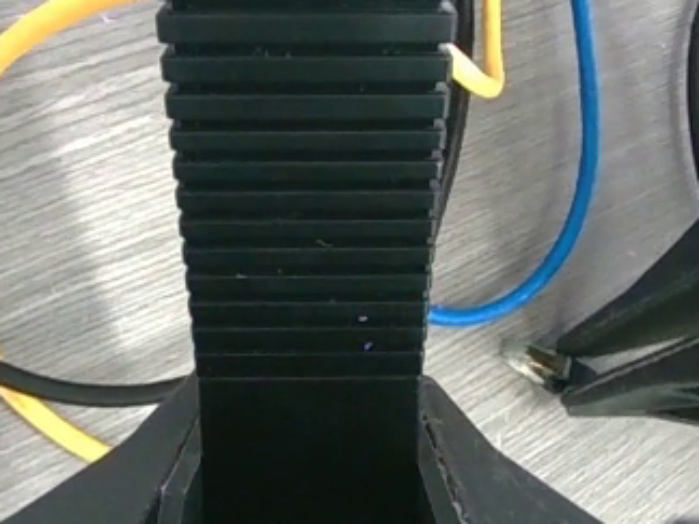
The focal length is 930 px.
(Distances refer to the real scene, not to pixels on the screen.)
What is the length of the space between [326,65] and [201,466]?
46 mm

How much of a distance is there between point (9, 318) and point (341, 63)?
7.41 inches

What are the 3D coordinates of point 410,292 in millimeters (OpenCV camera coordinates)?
(6, 3, 94)

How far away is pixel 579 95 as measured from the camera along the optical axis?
344 mm

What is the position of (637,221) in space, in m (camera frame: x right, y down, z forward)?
(0.116, -0.017, 0.381)

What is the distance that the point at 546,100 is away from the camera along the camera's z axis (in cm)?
35.6

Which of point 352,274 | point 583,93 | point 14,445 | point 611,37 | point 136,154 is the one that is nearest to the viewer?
point 352,274

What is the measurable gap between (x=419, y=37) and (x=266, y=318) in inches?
1.26

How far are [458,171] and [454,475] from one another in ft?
0.796

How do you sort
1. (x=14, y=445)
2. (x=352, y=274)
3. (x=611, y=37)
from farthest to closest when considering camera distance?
1. (x=611, y=37)
2. (x=14, y=445)
3. (x=352, y=274)

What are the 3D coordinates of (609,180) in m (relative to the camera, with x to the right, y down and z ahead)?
(0.103, -0.032, 0.373)

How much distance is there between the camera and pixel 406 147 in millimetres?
87

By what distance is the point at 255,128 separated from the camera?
87 millimetres

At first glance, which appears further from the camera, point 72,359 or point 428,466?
point 72,359

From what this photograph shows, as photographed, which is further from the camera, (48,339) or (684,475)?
(684,475)

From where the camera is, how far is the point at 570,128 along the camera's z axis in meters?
0.362

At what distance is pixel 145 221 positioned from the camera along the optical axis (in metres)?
0.267

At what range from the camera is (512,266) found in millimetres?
344

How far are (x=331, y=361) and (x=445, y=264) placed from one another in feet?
0.763

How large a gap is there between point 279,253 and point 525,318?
0.872 ft

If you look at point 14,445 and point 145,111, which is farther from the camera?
point 145,111

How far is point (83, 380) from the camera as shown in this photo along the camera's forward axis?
0.841 feet

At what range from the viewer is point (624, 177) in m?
0.378
